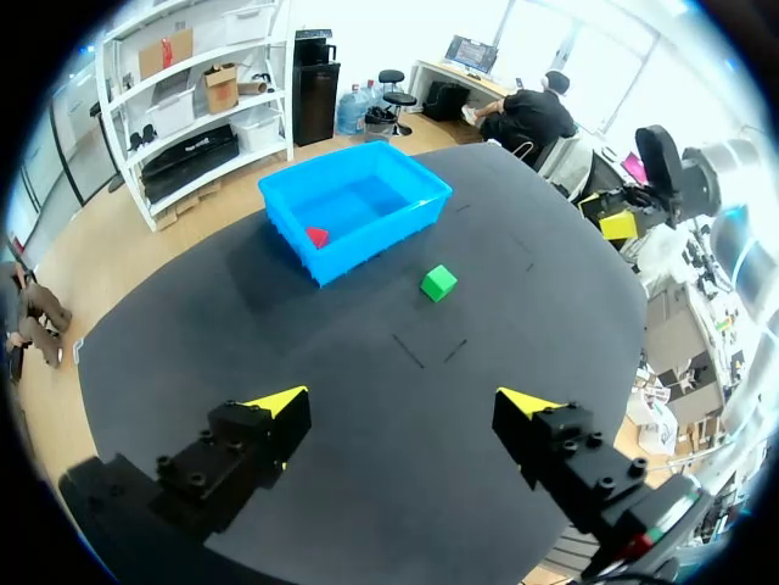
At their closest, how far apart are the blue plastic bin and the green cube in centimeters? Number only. 6.1
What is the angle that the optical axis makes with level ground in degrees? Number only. 58
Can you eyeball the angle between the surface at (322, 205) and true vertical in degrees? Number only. 85
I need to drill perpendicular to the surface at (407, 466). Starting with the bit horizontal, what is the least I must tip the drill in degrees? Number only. 90
